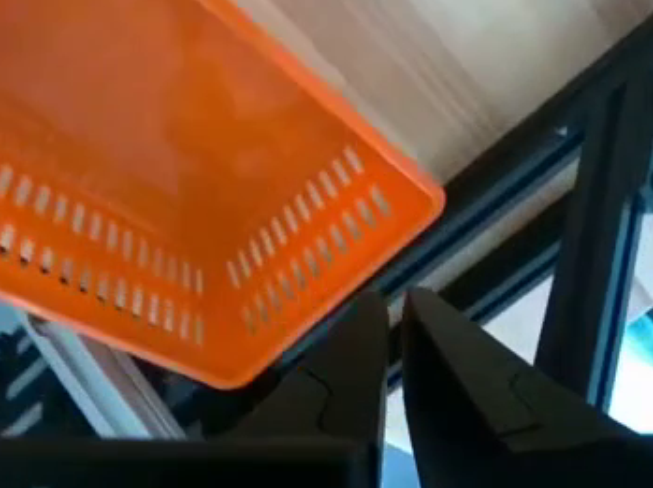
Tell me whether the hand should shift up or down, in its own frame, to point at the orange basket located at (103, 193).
Down
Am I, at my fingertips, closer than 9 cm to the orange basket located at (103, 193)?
No
